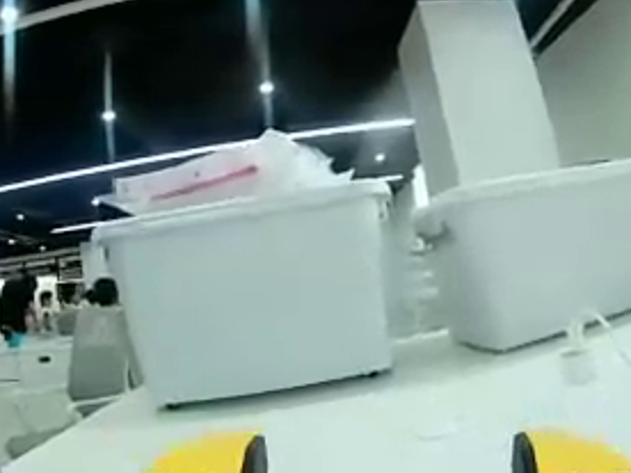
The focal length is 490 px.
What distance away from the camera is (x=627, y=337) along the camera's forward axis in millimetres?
514

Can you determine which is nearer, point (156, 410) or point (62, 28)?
point (156, 410)

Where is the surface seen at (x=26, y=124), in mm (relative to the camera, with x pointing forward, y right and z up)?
(4088, -2922, 1026)

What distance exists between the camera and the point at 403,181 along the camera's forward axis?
551.7cm

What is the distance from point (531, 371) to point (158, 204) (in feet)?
1.93

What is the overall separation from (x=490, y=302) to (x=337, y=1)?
3238 mm

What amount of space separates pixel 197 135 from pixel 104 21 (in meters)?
1.98

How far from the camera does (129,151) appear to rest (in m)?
4.94

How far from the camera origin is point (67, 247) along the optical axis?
545.6 cm

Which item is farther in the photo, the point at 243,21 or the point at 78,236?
the point at 78,236

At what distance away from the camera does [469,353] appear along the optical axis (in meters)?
0.70

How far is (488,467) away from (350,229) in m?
0.41

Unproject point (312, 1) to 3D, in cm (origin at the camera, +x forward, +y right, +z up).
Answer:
(326.9, -7.0, 172.5)

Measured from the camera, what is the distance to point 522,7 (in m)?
3.37

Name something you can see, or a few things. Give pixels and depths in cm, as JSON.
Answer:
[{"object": "white desk", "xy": [376, 435], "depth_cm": 42.2}]

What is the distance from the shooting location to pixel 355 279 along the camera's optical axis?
66.4 cm

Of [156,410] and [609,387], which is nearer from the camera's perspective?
[609,387]

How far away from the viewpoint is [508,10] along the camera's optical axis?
2.92m
